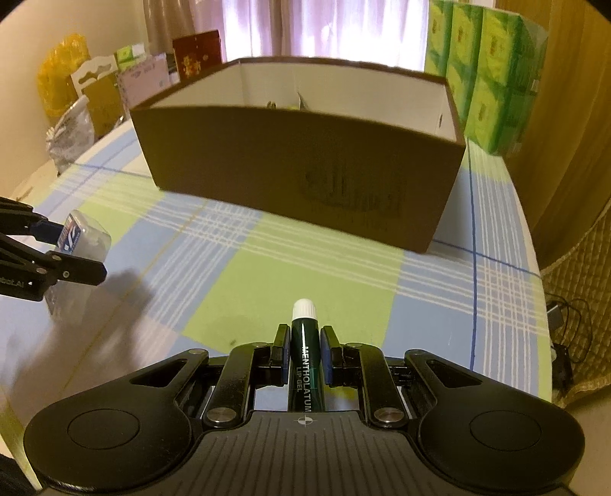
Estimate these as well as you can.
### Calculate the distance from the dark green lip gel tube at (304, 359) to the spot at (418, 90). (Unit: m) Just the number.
0.398

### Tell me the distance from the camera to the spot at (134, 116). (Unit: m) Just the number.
0.249

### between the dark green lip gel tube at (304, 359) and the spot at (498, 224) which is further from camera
spot at (498, 224)

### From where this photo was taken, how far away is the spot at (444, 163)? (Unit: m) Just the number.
0.181

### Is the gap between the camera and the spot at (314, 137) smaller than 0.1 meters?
No.

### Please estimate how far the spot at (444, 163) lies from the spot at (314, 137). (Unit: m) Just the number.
0.101

